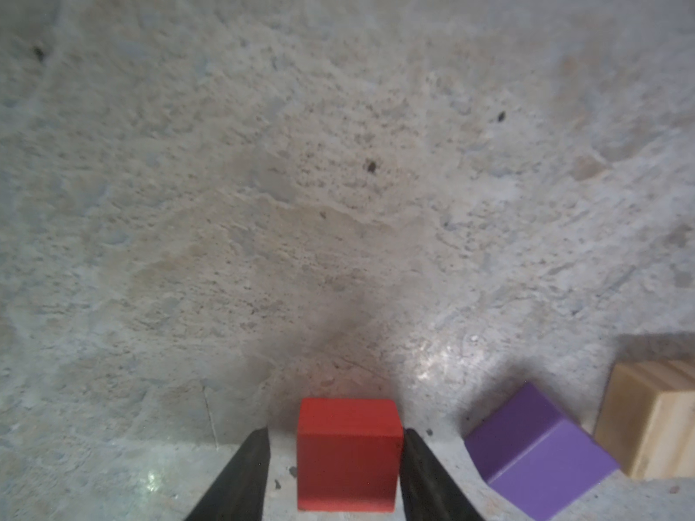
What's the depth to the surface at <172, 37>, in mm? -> about 68 millimetres
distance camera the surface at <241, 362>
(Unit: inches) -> about 3.5 inches
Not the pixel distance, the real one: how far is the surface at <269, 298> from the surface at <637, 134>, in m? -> about 0.104 metres
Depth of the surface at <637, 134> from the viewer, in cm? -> about 7.9 centimetres
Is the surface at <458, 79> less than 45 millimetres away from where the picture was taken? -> no
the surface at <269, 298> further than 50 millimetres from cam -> yes
